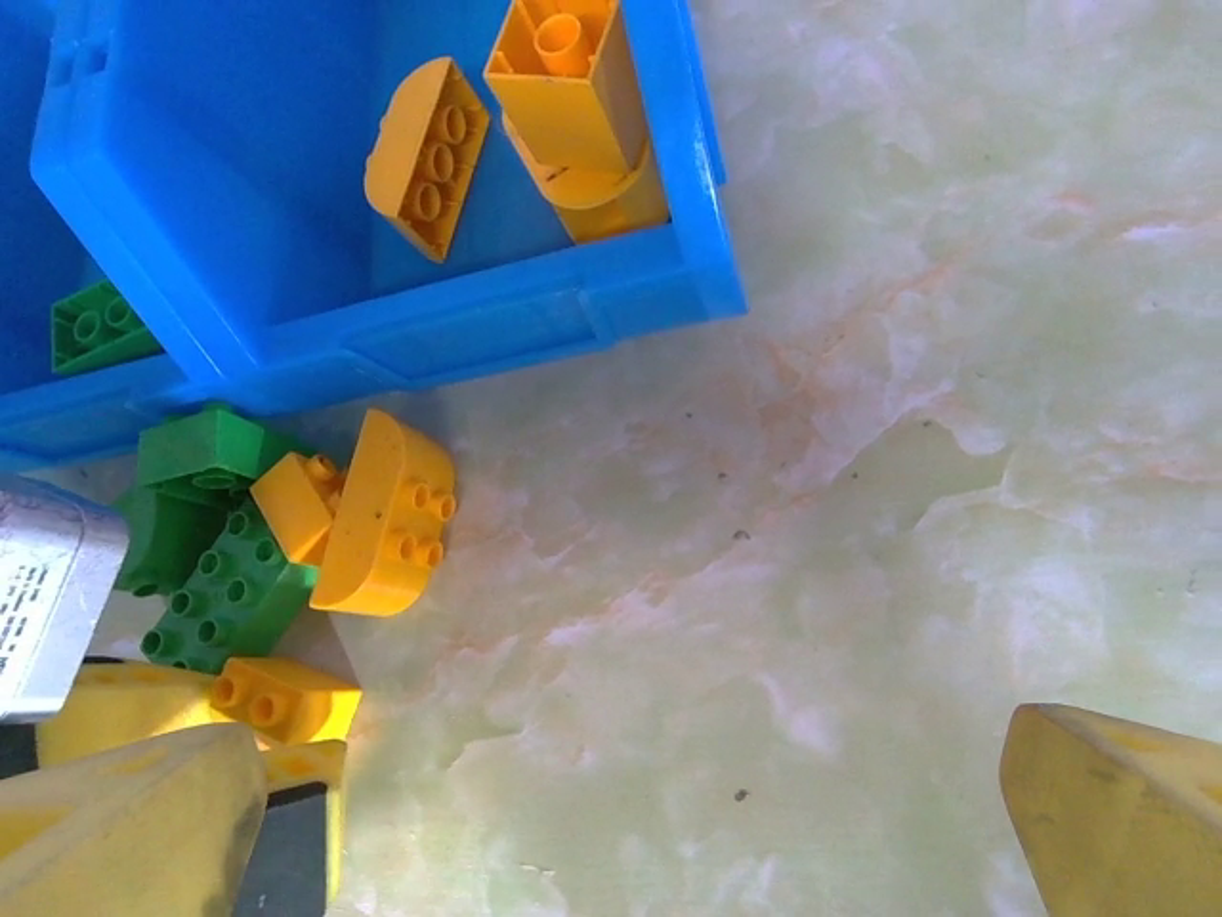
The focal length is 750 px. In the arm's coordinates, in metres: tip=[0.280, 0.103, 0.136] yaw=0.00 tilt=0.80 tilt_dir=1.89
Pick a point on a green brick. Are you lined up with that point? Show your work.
Green brick: pixel (243, 593)
Where the gripper would land if lowered straight down: (767, 721)
Offset right in the picture ≈ -0.163 m
Offset up in the picture ≈ 0.043 m
Picture right, in the arm's axes = (cos(yaw), sin(yaw)) = (cos(0.00), sin(0.00)) = (1.000, 0.000)
Picture up, in the arm's axes = (-sin(yaw), cos(yaw)) = (0.000, 1.000)
Move = offset right × picture right + offset up × picture up = -0.163 × (1.000, 0.000) + 0.043 × (0.000, 1.000) = (-0.163, 0.043) m
New position = tip + move = (0.280, 0.103) + (-0.163, 0.043) = (0.117, 0.146) m
Distance to move = √((-0.163)² + 0.043²) = 0.169 m
Lined up (within 0.02 m)? 0.169 ≥ 0.02, so no
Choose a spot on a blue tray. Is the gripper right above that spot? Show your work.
Blue tray: pixel (205, 134)
Where the gripper would land if lowered straight down: (767, 721)
Offset right in the picture ≈ -0.134 m
Offset up in the picture ≈ 0.164 m
Picture right, in the arm's axes = (cos(yaw), sin(yaw)) = (cos(0.00), sin(0.00)) = (1.000, 0.000)
Picture up, in the arm's axes = (-sin(yaw), cos(yaw)) = (0.000, 1.000)
Move = offset right × picture right + offset up × picture up = -0.134 × (1.000, 0.000) + 0.164 × (0.000, 1.000) = (-0.134, 0.164) m
New position = tip + move = (0.280, 0.103) + (-0.134, 0.164) = (0.146, 0.267) m
Distance to move = √((-0.134)² + 0.164²) = 0.212 m
Lined up (within 0.02 m)? 0.212 ≥ 0.02, so no
